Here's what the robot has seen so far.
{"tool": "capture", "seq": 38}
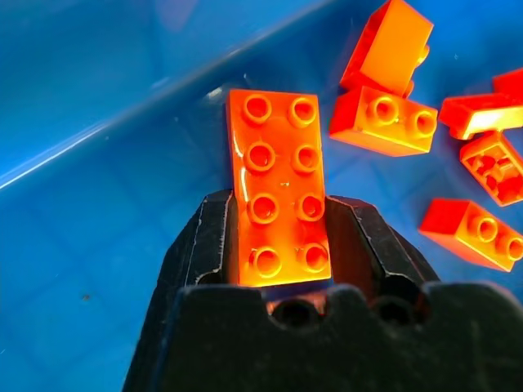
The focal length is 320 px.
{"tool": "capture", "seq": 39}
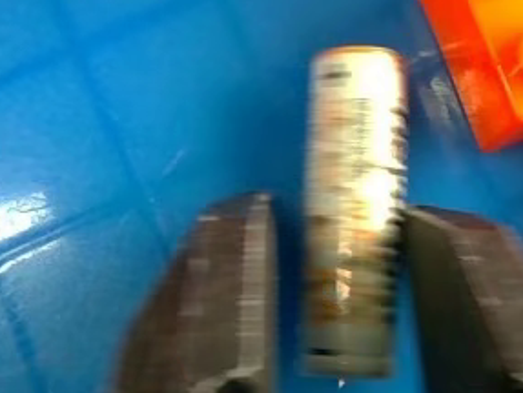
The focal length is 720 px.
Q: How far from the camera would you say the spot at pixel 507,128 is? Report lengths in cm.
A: 10.4 cm
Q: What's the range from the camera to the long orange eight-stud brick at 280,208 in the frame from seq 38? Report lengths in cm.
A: 11.1 cm
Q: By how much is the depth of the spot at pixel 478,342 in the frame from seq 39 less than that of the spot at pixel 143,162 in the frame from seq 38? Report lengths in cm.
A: 3.7 cm
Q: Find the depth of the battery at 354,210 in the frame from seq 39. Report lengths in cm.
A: 10.2 cm
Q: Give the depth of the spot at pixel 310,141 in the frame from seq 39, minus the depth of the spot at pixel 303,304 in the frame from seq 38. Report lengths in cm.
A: 4.7 cm
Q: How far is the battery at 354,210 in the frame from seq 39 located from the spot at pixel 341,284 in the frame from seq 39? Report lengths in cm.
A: 1.1 cm
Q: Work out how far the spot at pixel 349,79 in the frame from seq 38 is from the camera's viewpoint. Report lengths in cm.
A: 11.8 cm
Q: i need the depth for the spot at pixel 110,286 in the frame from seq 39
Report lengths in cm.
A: 11.2 cm
